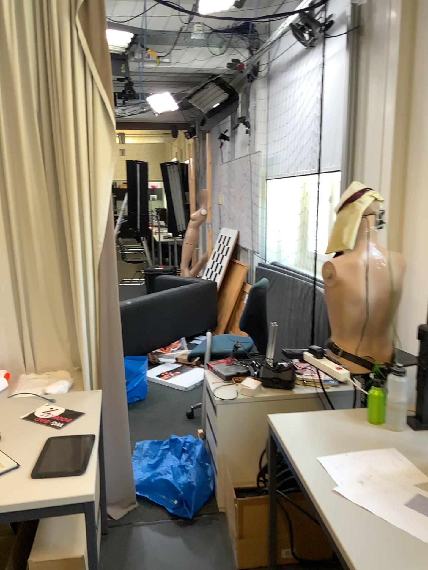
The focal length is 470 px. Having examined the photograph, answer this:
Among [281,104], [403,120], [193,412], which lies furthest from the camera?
[281,104]

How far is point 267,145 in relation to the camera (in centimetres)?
449

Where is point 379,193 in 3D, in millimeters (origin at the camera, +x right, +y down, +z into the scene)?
(921, -508, 2641)

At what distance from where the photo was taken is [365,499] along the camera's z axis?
1.39 metres

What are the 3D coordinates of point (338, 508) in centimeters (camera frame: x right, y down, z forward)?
(35, 63, 135)

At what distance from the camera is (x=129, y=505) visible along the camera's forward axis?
2.49 m

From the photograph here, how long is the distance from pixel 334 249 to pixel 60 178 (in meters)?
1.34

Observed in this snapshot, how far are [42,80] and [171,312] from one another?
2993 mm

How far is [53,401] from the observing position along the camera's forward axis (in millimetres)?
2040

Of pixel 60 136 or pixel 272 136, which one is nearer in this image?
pixel 60 136

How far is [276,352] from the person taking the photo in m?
3.72

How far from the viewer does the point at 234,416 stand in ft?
7.86

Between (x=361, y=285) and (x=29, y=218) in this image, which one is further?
(x=29, y=218)

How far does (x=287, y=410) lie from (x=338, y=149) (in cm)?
178

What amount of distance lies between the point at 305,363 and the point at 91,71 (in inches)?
68.4

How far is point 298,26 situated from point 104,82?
139 centimetres

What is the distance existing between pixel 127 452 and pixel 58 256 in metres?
1.07

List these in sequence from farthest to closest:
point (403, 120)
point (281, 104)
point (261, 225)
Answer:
1. point (261, 225)
2. point (281, 104)
3. point (403, 120)

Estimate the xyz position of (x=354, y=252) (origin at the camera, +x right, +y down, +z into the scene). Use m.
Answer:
(0.60, -0.14, 2.03)

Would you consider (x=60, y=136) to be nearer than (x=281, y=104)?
Yes

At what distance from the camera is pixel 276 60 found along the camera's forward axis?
4.13 meters

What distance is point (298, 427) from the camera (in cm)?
181

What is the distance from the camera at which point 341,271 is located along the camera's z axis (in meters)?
2.02
